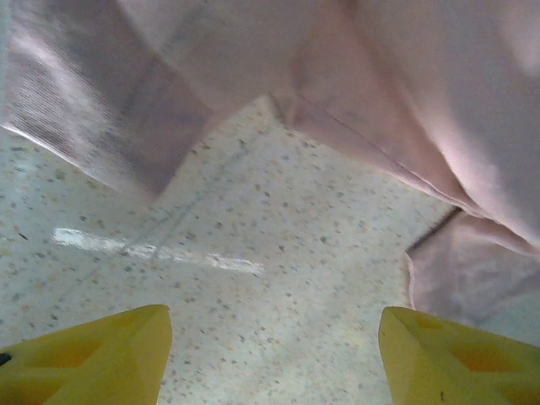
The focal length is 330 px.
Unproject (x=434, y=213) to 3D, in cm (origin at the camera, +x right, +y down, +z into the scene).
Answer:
(11.6, 0.8, 22.9)

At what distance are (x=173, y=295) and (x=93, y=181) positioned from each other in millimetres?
69

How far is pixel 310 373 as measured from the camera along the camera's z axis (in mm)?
243

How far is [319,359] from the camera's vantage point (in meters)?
0.241

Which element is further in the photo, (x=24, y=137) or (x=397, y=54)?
(x=397, y=54)

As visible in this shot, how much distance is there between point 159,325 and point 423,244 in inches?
8.17

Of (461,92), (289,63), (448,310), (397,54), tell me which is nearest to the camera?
(289,63)

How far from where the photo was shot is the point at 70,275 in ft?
0.446

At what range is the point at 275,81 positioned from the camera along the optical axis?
140 mm

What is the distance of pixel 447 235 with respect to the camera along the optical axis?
0.812 ft

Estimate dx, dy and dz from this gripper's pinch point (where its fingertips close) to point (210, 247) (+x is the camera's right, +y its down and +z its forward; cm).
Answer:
(-3.0, -1.2, 6.7)

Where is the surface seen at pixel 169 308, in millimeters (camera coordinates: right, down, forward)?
(-51, 53, 164)

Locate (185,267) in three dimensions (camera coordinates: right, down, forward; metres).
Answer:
(-0.041, 0.031, 0.158)

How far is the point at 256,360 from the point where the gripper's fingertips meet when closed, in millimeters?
136

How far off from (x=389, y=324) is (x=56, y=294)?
131mm

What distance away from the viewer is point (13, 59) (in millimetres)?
101

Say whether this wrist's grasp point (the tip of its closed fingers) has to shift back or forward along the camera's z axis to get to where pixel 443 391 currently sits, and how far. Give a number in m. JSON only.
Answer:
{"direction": "back", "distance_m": 0.033}

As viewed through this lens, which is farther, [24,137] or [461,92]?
[461,92]

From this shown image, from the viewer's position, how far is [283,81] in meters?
0.142

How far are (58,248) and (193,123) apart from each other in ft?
0.240

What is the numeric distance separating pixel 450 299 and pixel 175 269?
255mm

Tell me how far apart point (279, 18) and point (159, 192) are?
8.6cm

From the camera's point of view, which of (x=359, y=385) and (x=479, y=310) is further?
(x=479, y=310)

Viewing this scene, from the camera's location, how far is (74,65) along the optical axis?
0.355ft

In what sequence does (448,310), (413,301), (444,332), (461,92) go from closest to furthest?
(444,332)
(461,92)
(413,301)
(448,310)

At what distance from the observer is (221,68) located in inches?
5.08

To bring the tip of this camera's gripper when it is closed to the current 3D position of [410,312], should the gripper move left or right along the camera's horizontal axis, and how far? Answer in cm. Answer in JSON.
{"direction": "right", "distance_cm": 3.5}
